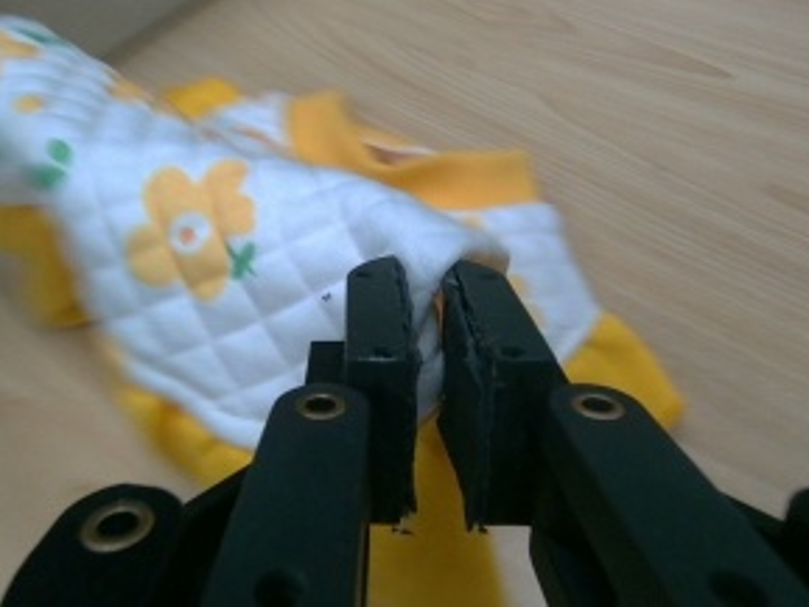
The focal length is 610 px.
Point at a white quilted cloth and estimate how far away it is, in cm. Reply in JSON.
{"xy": [219, 236], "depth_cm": 13.4}
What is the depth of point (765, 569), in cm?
4.7
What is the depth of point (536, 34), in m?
0.286
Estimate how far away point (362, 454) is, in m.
0.062
